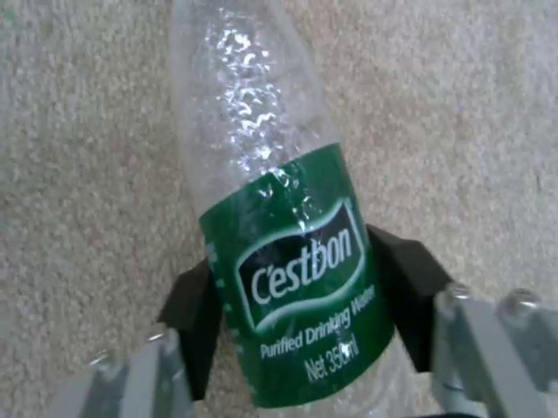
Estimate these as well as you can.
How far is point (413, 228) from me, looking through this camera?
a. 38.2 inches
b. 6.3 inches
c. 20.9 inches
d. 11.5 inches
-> b
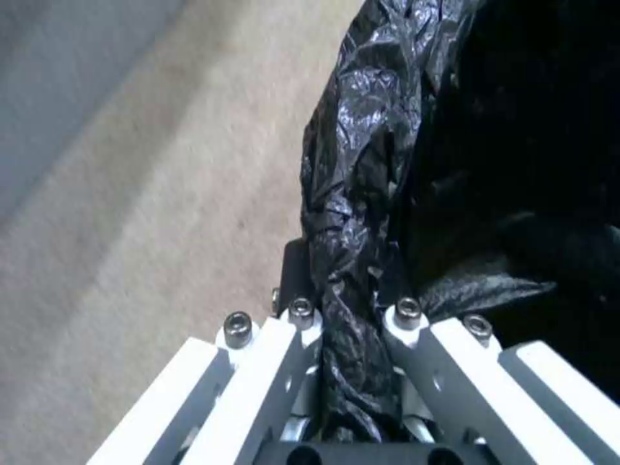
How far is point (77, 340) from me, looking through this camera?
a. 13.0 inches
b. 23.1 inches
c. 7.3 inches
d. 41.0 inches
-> a
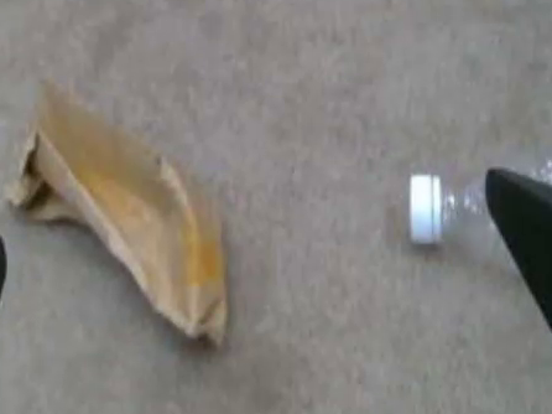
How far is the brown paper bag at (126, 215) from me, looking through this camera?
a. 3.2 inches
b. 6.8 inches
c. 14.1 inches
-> c
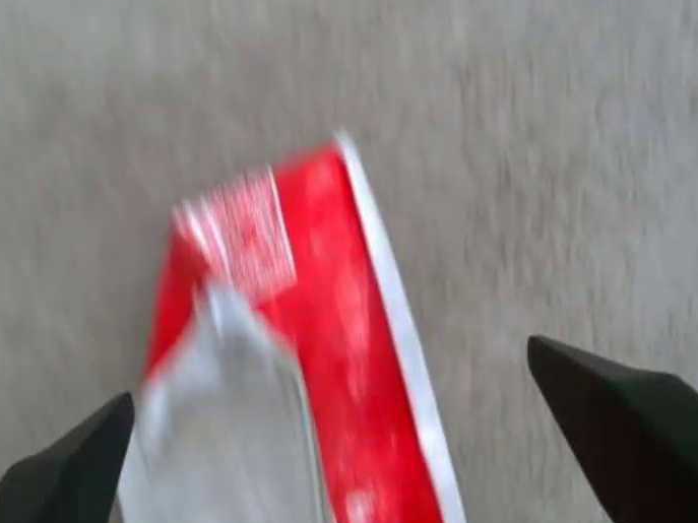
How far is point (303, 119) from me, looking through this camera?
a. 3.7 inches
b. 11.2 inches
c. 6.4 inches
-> c
